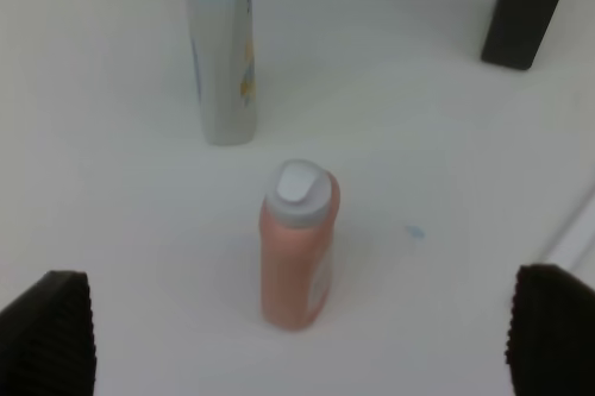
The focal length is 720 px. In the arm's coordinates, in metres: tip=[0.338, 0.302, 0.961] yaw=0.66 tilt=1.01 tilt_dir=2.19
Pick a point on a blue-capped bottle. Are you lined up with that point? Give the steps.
Blue-capped bottle: at (218, 5)
Spot straight below the gripper: below the picture
Error right in the picture ≈ -0.025 m
Error up in the picture ≈ 0.195 m
Picture right, in the arm's axes = (cos(yaw), sin(yaw)) = (cos(0.66), sin(0.66)) = (0.790, 0.613)
Picture up, in the arm's axes = (-sin(yaw), cos(yaw)) = (-0.613, 0.790)
Move = error right × picture right + error up × picture up = -0.025 × (0.790, 0.613) + 0.195 × (-0.613, 0.790) = (-0.139, 0.139) m
Goal = tip + move = (0.338, 0.302) + (-0.139, 0.139) = (0.199, 0.441) m
Distance to move = √((-0.139)² + 0.139²) = 0.197 m
Lined up (within 0.02 m)? 0.197 ≥ 0.02, so no
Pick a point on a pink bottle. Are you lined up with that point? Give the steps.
Pink bottle: at (299, 245)
Spot straight below the gripper: below the picture
Error right in the picture ≈ 0.015 m
Error up in the picture ≈ 0.085 m
Picture right, in the arm's axes = (cos(yaw), sin(yaw)) = (cos(0.66), sin(0.66)) = (0.790, 0.613)
Picture up, in the arm's axes = (-sin(yaw), cos(yaw)) = (-0.613, 0.790)
Move = error right × picture right + error up × picture up = 0.015 × (0.790, 0.613) + 0.085 × (-0.613, 0.790) = (-0.040, 0.076) m
Goal = tip + move = (0.338, 0.302) + (-0.040, 0.076) = (0.298, 0.378) m
Distance to move = √((-0.040)² + 0.076²) = 0.086 m
Lined up (within 0.02 m)? 0.086 ≥ 0.02, so no
